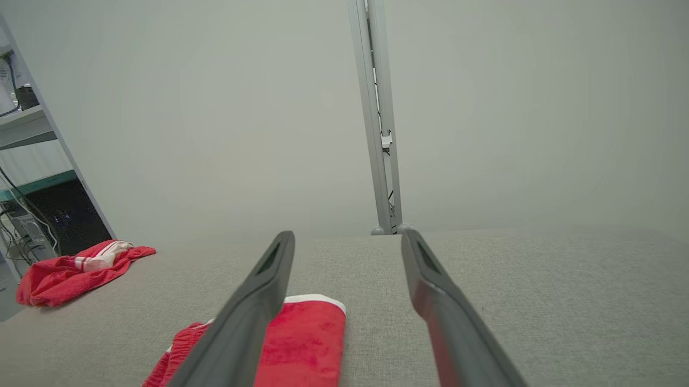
Prompt: From the viewpoint of this shot, is the point at x=106, y=136 under 200 centimeters away? Yes or no?
Response: yes

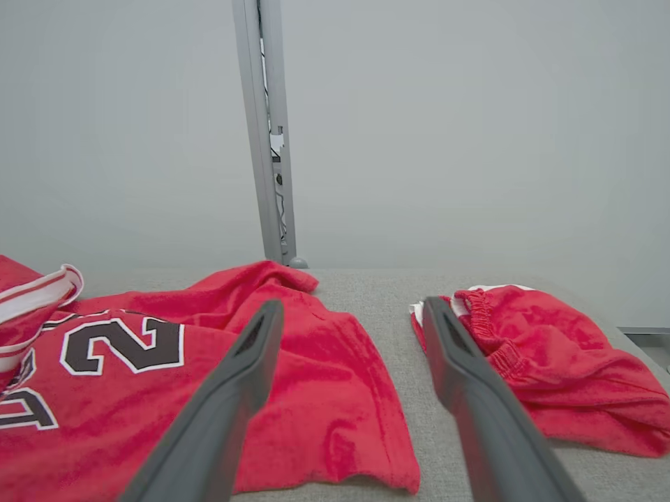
Prompt: From the viewpoint of this shot, is the point at x=650, y=330 under 40 centimeters away? Yes or no?
Response: no

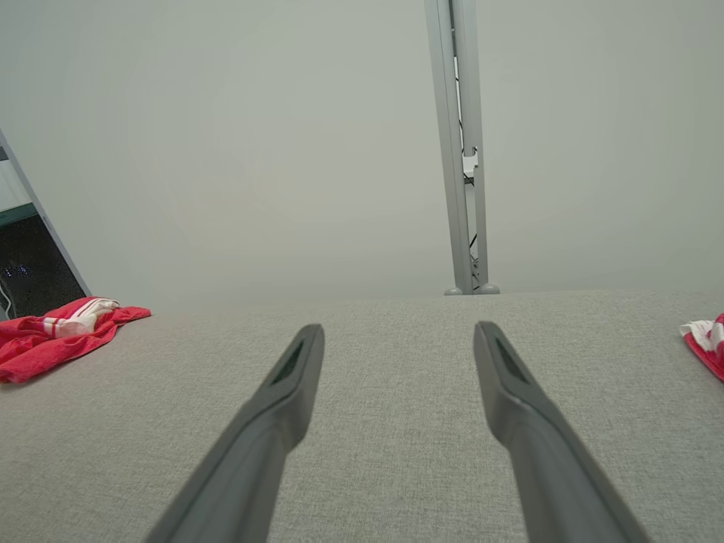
Prompt: From the viewpoint of this shot, is the point at x=601, y=34 under 26 centimeters away? Yes or no?
Response: no

